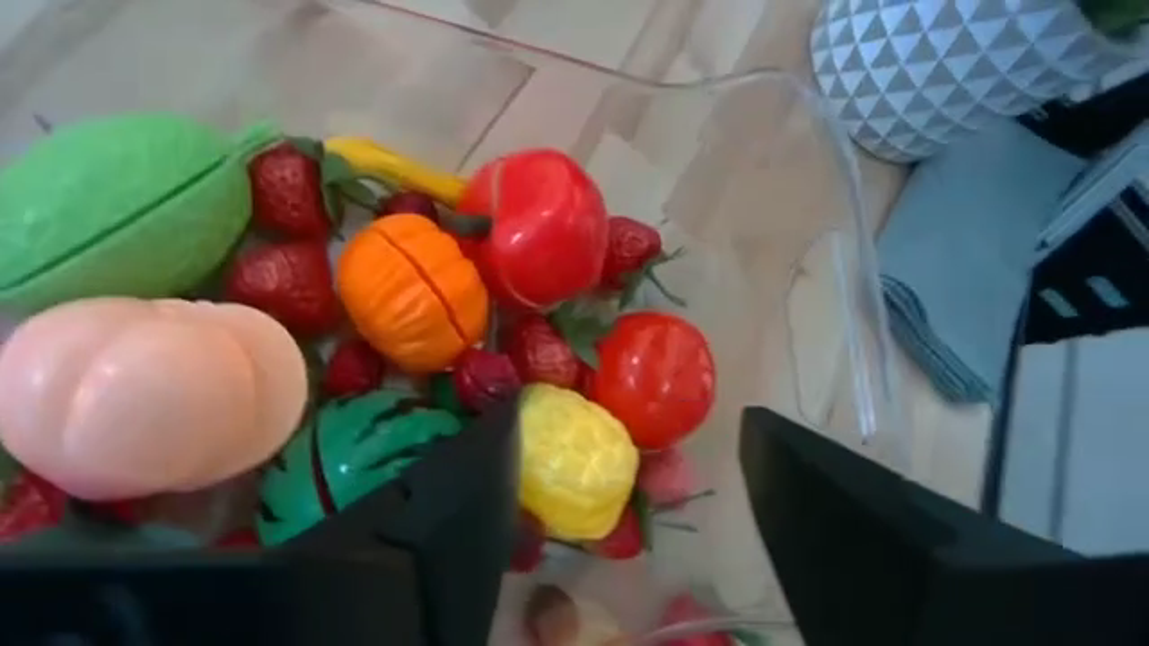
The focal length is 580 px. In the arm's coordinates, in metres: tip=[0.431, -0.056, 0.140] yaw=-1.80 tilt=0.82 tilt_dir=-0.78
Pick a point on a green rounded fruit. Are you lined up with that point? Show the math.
Green rounded fruit: at (117, 200)
Spot straight below the gripper: (440, 475)
Gap right in the image ≈ -0.104 m
Gap up in the image ≈ 0.063 m
Image right, in the arm's axes = (cos(yaw), sin(yaw)) = (cos(-1.80), sin(-1.80)) = (-0.227, -0.974)
Image up, in the arm's axes = (-sin(yaw), cos(yaw)) = (0.974, -0.227)
Move = gap right * image right + gap up * image up = -0.104 * (-0.227, -0.974) + 0.063 * (0.974, -0.227) = (0.085, 0.087) m
Goal = tip + move = (0.431, -0.056) + (0.085, 0.087) = (0.516, 0.031) m
Length of the move = sqrt(0.085^2 + 0.087^2) = 0.122 m
Lined up (within 0.02 m)? 0.122 >= 0.02, so no
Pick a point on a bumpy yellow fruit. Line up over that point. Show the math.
Bumpy yellow fruit: at (575, 460)
Spot straight below the gripper: (440, 475)
Gap right in the image ≈ 0.030 m
Gap up in the image ≈ 0.003 m
Image right, in the arm's axes = (cos(yaw), sin(yaw)) = (cos(-1.80), sin(-1.80)) = (-0.227, -0.974)
Image up, in the arm's axes = (-sin(yaw), cos(yaw)) = (0.974, -0.227)
Move = gap right * image right + gap up * image up = 0.030 * (-0.227, -0.974) + 0.003 * (0.974, -0.227) = (-0.004, -0.030) m
Goal = tip + move = (0.431, -0.056) + (-0.004, -0.030) = (0.427, -0.086) m
Length of the move = sqrt((-0.004)^2 + (-0.030)^2) = 0.030 m
Lined up to begin with (within 0.02 m)? 0.030 >= 0.02, so no
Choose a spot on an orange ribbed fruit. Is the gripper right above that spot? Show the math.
Orange ribbed fruit: at (410, 291)
Spot straight below the gripper: (440, 475)
Gap right in the image ≈ -0.029 m
Gap up in the image ≈ 0.049 m
Image right, in the arm's axes = (cos(yaw), sin(yaw)) = (cos(-1.80), sin(-1.80)) = (-0.227, -0.974)
Image up, in the arm's axes = (-sin(yaw), cos(yaw)) = (0.974, -0.227)
Move = gap right * image right + gap up * image up = -0.029 * (-0.227, -0.974) + 0.049 * (0.974, -0.227) = (0.054, 0.017) m
Goal = tip + move = (0.431, -0.056) + (0.054, 0.017) = (0.485, -0.039) m
Length of the move = sqrt(0.054^2 + 0.017^2) = 0.057 m
Lined up (within 0.02 m)? 0.057 >= 0.02, so no
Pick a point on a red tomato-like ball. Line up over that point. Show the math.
Red tomato-like ball: at (650, 379)
Spot straight below the gripper: (440, 475)
Gap right in the image ≈ 0.062 m
Gap up in the image ≈ 0.034 m
Image right, in the arm's axes = (cos(yaw), sin(yaw)) = (cos(-1.80), sin(-1.80)) = (-0.227, -0.974)
Image up, in the arm's axes = (-sin(yaw), cos(yaw)) = (0.974, -0.227)
Move = gap right * image right + gap up * image up = 0.062 * (-0.227, -0.974) + 0.034 * (0.974, -0.227) = (0.019, -0.068) m
Goal = tip + move = (0.431, -0.056) + (0.019, -0.068) = (0.450, -0.124) m
Length of the move = sqrt(0.019^2 + (-0.068)^2) = 0.071 m
Lined up to begin with (within 0.02 m)? 0.071 >= 0.02, so no
